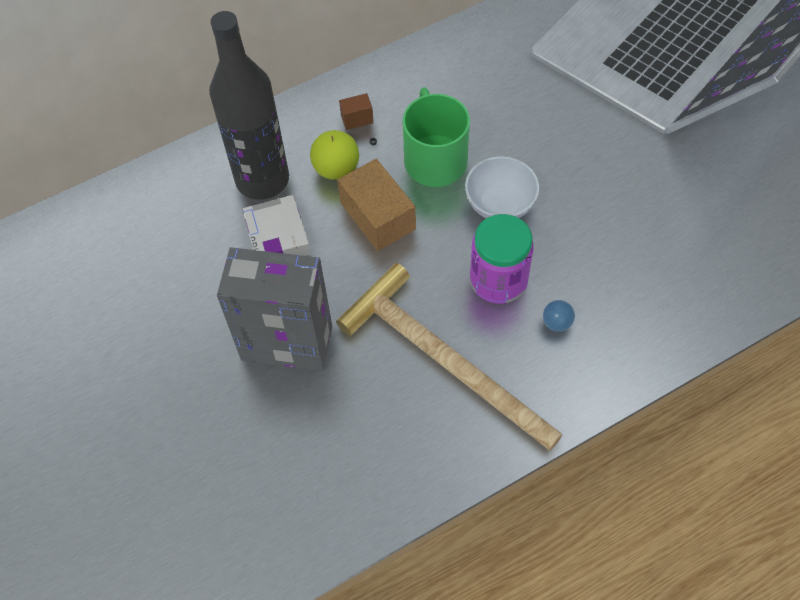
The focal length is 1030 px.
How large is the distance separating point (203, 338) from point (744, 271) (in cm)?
70.0

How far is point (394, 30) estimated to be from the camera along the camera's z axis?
1852 mm

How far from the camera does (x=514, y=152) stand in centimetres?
143.8

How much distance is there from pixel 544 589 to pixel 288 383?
1014mm

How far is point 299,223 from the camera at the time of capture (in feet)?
4.451

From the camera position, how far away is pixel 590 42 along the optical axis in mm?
1515

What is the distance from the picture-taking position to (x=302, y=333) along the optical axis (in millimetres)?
1198

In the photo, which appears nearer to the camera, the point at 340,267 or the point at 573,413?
the point at 573,413

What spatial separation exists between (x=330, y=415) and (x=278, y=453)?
7.7cm

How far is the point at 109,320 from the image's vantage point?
1327 mm

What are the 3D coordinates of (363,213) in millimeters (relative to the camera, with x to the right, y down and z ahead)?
(-47, -111, 1330)

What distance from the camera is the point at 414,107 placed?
1380mm

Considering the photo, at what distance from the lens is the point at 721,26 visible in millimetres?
1522

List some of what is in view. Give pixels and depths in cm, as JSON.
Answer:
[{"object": "bowl", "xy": [501, 187], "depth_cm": 140.5}, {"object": "block", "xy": [356, 111], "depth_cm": 143.5}]

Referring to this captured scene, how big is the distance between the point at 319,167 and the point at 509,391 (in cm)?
39.6

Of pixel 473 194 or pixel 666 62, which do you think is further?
pixel 666 62

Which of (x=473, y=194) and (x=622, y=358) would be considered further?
(x=473, y=194)

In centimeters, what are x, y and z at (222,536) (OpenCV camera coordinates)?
(-20.4, 27.2, 118.8)
